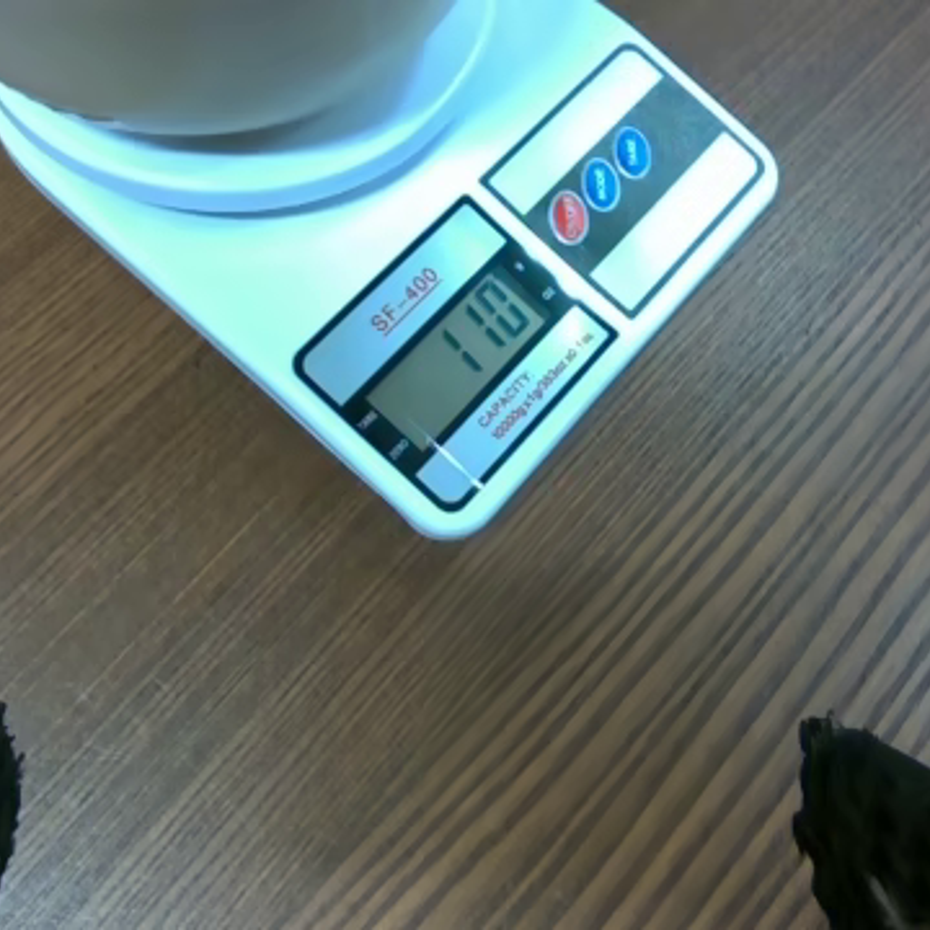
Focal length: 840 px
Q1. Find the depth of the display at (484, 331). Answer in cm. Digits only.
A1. 21.5

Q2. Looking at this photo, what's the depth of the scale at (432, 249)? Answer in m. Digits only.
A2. 0.218

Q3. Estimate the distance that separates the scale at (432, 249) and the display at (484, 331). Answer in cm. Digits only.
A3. 2.6

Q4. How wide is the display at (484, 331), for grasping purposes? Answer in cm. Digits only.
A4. 2.0

